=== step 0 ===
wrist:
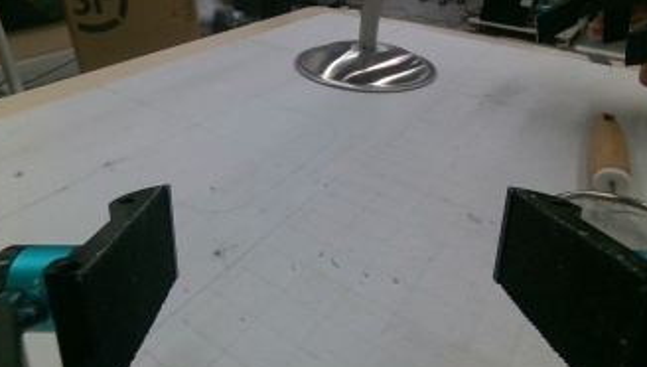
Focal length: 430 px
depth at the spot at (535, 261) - 0.094 m
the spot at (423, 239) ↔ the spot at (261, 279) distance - 0.091 m
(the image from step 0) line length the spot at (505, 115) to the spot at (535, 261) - 0.316 m
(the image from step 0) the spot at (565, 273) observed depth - 0.084 m
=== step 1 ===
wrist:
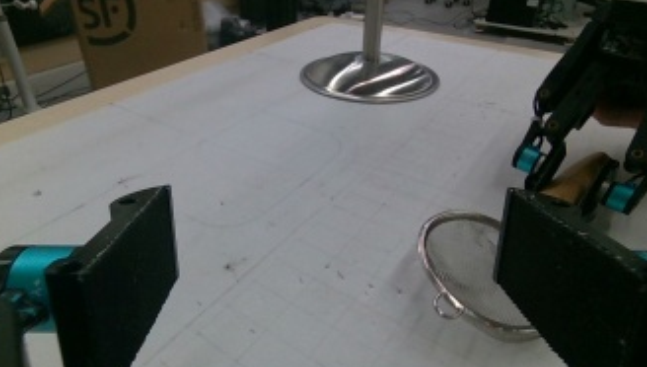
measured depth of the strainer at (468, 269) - 0.233 m
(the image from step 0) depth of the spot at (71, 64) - 2.203 m
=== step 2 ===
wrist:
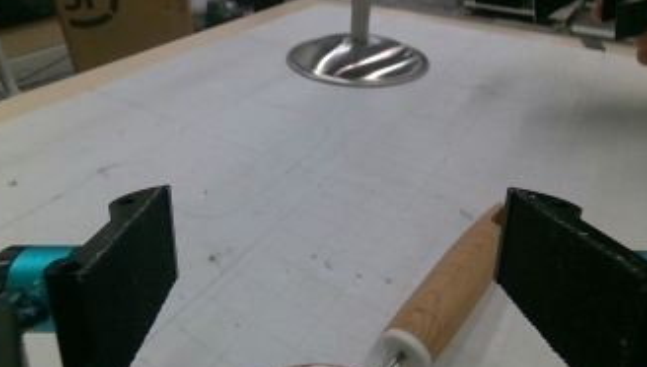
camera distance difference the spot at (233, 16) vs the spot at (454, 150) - 2.015 m
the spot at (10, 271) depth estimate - 0.073 m
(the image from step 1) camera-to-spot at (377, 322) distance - 0.201 m
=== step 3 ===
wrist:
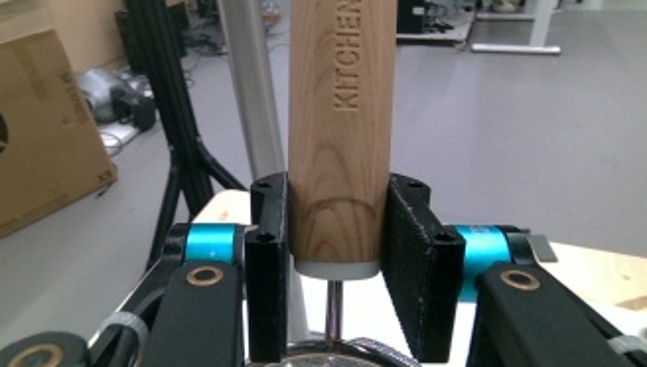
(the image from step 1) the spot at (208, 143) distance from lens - 0.341 m
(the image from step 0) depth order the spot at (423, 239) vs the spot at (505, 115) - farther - the spot at (505, 115)
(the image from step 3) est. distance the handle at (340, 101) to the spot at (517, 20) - 3.729 m
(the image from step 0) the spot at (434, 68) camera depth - 0.461 m
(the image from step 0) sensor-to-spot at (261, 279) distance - 0.204 m
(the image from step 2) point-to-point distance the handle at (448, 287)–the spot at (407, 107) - 0.216 m
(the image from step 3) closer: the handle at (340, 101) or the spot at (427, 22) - the handle at (340, 101)
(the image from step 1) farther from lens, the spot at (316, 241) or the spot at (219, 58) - the spot at (219, 58)
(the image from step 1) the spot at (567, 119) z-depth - 0.260 m
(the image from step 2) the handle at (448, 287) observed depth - 0.186 m
